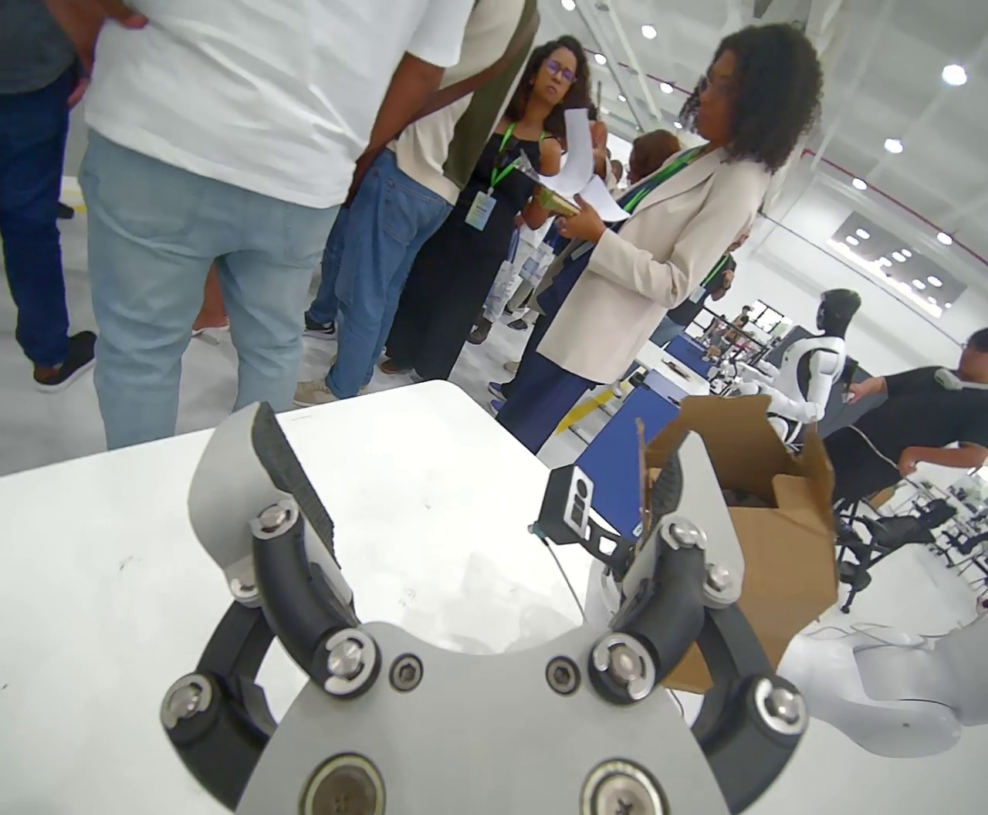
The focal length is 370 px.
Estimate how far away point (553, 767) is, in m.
0.047
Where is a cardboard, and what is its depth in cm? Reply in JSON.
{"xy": [787, 536], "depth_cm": 16.1}
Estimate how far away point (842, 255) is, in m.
4.889
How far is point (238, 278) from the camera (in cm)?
71.7
